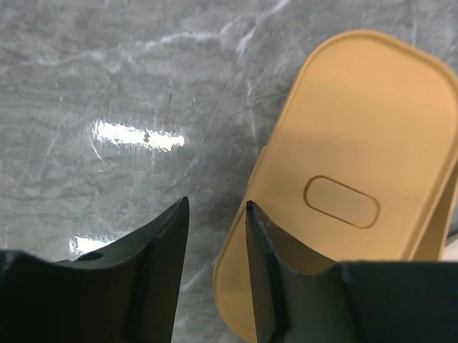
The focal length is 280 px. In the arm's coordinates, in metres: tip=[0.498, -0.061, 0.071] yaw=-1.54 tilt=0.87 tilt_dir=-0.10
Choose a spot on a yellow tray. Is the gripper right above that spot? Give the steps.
Yellow tray: at (353, 174)
Spot straight below the gripper: (208, 195)
Offset right in the picture: about 0.080 m
Offset up in the picture: about 0.017 m
Picture right, in the arm's axes = (cos(yaw), sin(yaw)) = (cos(-1.54), sin(-1.54)) = (0.031, -1.000)
Picture up, in the arm's axes = (-sin(yaw), cos(yaw)) = (1.000, 0.031)
Move = offset right * picture right + offset up * picture up = 0.080 * (0.031, -1.000) + 0.017 * (1.000, 0.031) = (0.019, -0.079) m
New position = tip + move = (0.498, -0.061) + (0.019, -0.079) = (0.517, -0.140) m
Length of the move = sqrt(0.019^2 + (-0.079)^2) = 0.081 m
Lined up (within 0.02 m)? 0.081 >= 0.02, so no
